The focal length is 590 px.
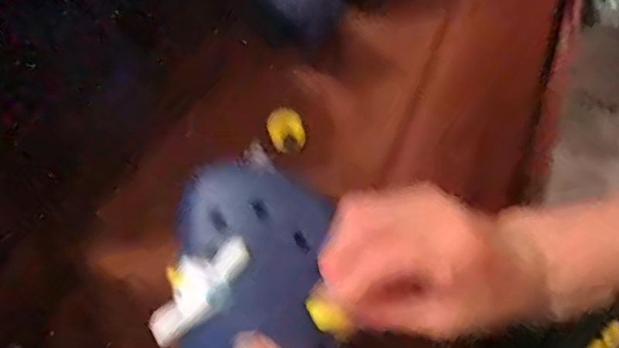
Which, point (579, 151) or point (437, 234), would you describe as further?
point (579, 151)

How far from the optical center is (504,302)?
30.7 centimetres

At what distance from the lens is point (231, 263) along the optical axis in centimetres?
31.6

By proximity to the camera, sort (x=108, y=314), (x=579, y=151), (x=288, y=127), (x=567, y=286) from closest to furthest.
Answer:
(x=567, y=286) → (x=108, y=314) → (x=288, y=127) → (x=579, y=151)

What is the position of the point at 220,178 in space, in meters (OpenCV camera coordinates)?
(-0.054, 0.003, 0.357)

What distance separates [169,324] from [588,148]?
96.8 cm

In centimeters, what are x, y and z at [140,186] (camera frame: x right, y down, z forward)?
(-11.4, 0.9, 39.7)

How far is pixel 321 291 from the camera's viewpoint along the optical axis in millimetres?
301

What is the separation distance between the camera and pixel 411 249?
0.282m

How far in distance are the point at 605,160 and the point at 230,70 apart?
2.876ft

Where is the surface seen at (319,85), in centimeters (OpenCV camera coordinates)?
(0.7, -6.6, 43.6)

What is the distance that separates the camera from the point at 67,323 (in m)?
0.345

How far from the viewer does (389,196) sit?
30.9cm

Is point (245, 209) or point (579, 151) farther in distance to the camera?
point (579, 151)

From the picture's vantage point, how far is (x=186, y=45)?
422mm

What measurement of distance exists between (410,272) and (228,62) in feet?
0.724

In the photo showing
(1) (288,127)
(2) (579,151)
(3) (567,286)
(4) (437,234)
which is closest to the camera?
(4) (437,234)

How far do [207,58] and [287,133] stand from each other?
0.080 meters

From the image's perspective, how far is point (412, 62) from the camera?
1.516 ft

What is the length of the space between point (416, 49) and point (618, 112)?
0.765 m

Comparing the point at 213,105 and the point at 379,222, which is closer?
the point at 379,222

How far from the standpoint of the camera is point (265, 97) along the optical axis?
1.401 ft

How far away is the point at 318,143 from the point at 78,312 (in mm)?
193
